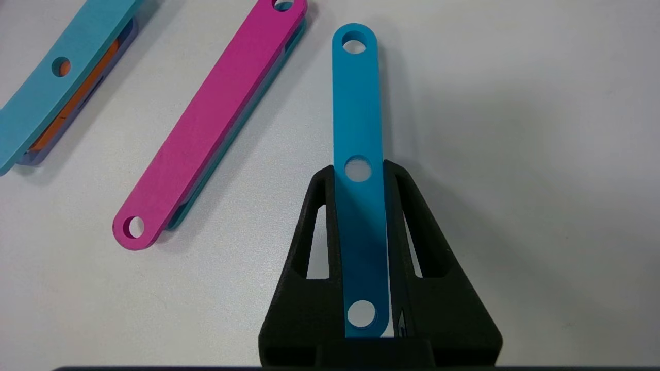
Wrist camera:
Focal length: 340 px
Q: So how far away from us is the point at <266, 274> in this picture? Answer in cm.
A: approx. 14.2 cm
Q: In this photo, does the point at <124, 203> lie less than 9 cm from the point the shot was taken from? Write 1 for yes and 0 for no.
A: 0
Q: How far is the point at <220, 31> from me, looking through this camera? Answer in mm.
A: approx. 155 mm
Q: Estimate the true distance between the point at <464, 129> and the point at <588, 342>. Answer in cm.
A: approx. 9.5 cm
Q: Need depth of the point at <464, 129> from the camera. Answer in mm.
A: approx. 140 mm
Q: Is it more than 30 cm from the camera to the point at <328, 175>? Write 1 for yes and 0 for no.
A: 0
